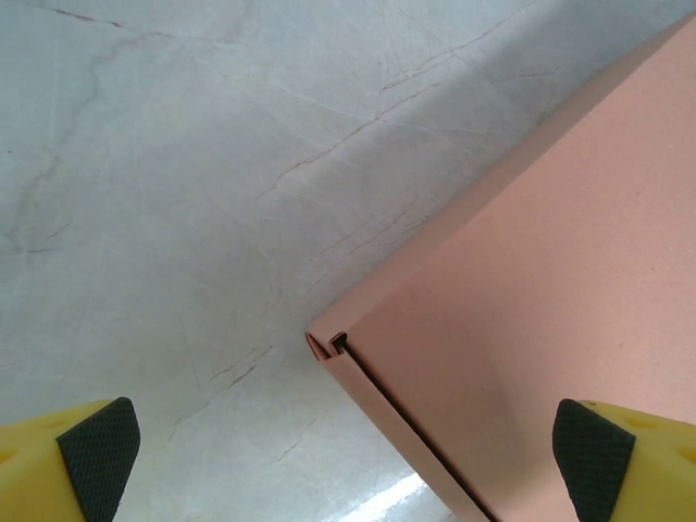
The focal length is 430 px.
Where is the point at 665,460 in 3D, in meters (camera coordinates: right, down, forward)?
(0.049, 0.030, 0.064)

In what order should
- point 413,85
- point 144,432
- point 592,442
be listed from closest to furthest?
point 592,442
point 144,432
point 413,85

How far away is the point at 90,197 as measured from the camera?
121 mm

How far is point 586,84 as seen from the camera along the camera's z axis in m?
0.155

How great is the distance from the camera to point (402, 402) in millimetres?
102

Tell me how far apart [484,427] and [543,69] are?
0.128 m

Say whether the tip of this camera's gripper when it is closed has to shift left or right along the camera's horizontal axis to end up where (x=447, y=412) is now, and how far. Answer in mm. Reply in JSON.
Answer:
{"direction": "right", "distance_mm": 24}

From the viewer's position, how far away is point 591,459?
80 millimetres

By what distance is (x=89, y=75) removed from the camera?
122 mm

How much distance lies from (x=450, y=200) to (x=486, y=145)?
2.5cm

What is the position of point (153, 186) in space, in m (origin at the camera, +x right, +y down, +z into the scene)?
(-0.055, -0.022, 0.125)

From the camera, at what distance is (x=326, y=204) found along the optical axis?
0.444ft

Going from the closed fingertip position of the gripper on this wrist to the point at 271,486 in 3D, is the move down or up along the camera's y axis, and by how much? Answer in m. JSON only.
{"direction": "down", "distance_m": 0.033}

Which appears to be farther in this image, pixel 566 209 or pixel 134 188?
pixel 134 188

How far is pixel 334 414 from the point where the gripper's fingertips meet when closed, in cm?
4.3

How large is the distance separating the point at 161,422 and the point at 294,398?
0.127ft

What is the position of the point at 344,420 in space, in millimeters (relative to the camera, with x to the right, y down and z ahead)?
(1, 50, 134)

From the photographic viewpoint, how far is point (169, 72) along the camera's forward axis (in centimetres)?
12.7

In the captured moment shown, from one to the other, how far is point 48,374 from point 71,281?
2.6cm

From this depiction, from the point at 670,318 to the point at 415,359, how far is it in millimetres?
63

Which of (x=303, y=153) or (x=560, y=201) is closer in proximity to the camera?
(x=560, y=201)

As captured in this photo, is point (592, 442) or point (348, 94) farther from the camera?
point (348, 94)

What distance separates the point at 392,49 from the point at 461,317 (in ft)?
0.318

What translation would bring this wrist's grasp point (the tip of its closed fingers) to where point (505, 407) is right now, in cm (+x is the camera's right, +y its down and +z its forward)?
(3.7, -0.2, 0.6)

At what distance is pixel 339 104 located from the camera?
5.41 inches

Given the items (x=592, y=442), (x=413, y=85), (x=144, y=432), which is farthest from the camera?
(x=413, y=85)

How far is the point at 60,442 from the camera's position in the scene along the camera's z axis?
70 mm
